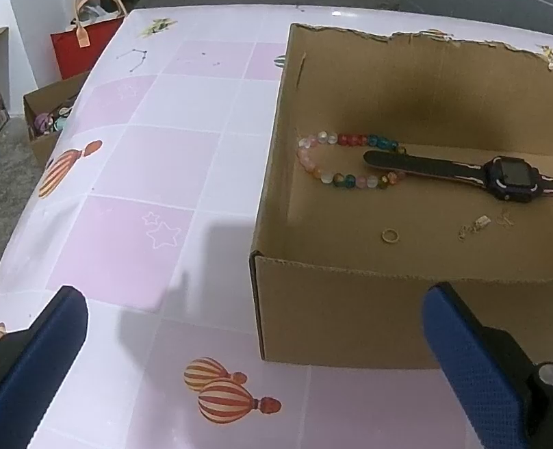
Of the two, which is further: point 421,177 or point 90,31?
point 90,31

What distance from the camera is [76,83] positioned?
114.2 centimetres

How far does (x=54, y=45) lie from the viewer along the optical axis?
1122mm

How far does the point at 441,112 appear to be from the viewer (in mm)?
342

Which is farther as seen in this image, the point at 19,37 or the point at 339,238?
the point at 19,37

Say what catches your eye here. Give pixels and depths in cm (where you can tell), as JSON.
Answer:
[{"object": "open cardboard box", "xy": [367, 316], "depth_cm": 18.8}, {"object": "colourful bead bracelet", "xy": [343, 160]}, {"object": "small gold ring", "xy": [391, 235]}, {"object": "black watch", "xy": [486, 174], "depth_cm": 33.2}, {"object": "pink tiled table", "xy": [144, 177], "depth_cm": 35.1}]

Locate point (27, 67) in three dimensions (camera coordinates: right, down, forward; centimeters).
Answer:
(-76.1, -46.2, 105.5)

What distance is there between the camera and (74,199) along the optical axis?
13.37 inches

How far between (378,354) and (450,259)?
0.111m

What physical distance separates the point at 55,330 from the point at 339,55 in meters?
0.298

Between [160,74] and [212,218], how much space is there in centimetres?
24.0

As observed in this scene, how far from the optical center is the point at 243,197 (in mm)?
336

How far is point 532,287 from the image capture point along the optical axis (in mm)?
157

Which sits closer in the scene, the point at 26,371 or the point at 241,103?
the point at 26,371

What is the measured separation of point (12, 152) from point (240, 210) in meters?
1.121

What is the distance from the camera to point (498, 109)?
33.1 centimetres

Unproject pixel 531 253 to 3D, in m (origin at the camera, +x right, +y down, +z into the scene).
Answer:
(0.204, 0.029, 0.293)

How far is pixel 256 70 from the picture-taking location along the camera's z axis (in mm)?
461
